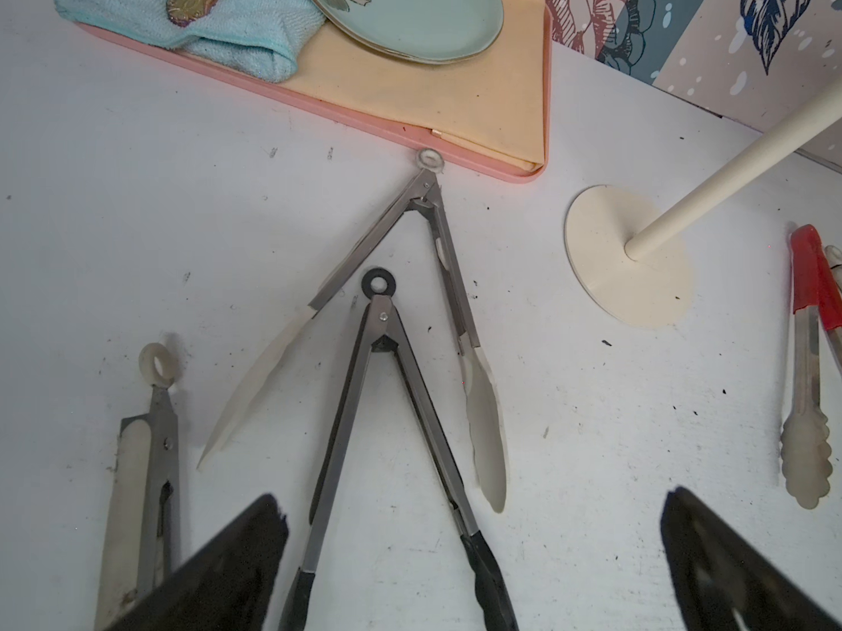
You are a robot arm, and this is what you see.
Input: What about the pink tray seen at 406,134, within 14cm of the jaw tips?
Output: No
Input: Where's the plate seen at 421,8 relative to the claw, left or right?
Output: Left
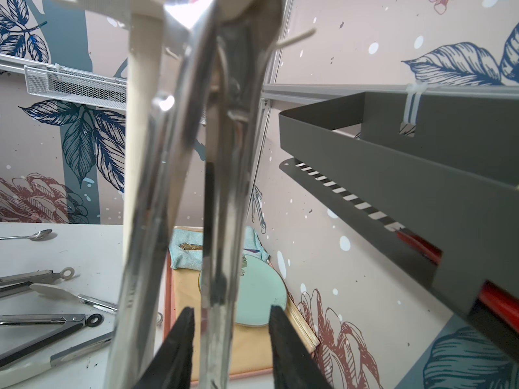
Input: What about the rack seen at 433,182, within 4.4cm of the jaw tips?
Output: No
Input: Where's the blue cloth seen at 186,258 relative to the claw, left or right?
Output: Left
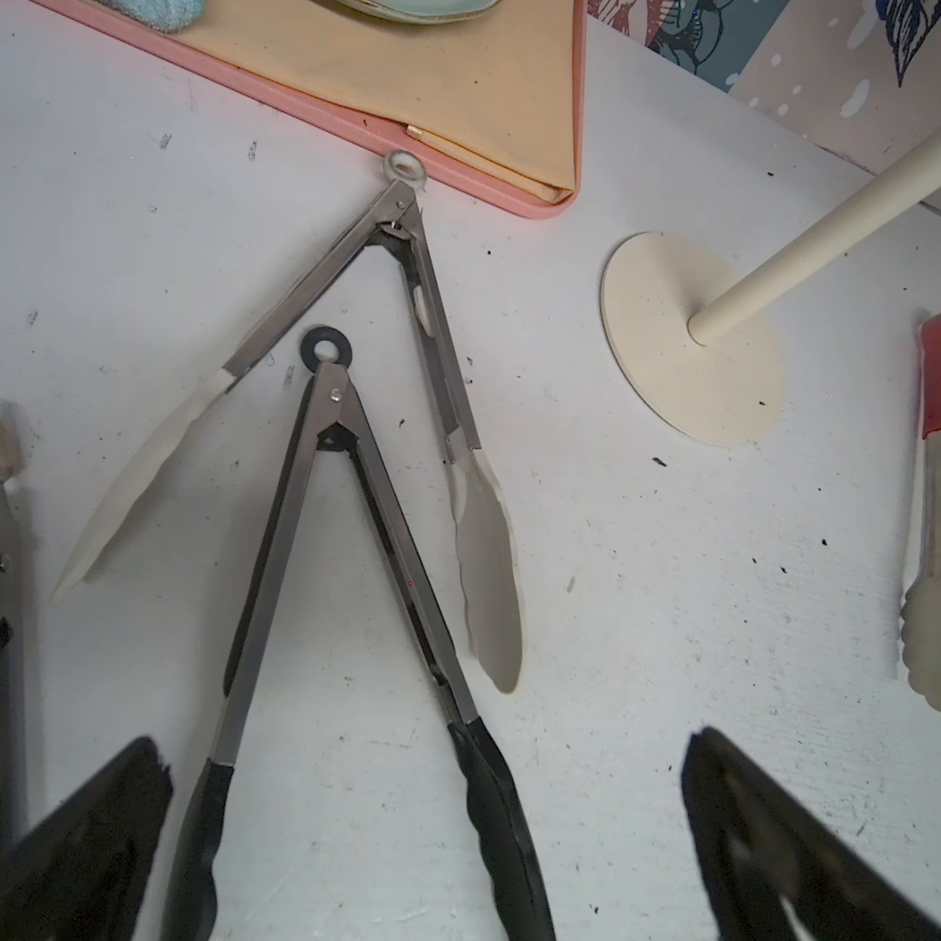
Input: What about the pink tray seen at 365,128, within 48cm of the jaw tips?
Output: Yes
